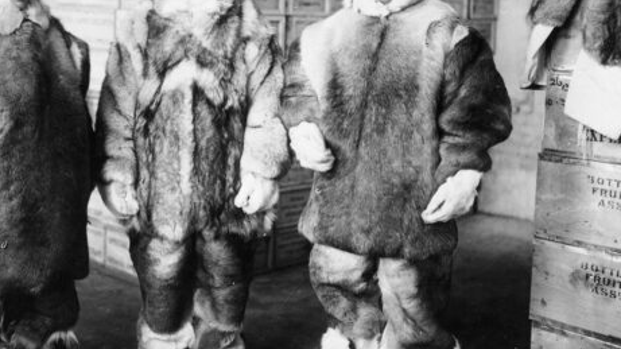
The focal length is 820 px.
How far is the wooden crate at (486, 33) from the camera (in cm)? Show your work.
Edges: (468, 19), (495, 47)
Physical size ≈ 29.4 cm
Size in pixels = √((495 - 468)² + (47 - 19)²) = 39 px
Depth = focal length × physical size / size in pixels = 820 × 29.4 / 39 = 618.2 cm
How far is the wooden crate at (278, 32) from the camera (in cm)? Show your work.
Edges: (267, 14), (285, 48)
Physical size ≈ 22.4 cm
Size in pixels = √((285 - 267)² + (48 - 14)²) = 38 px
Depth = focal length × physical size / size in pixels = 820 × 22.4 / 38 = 483.4 cm
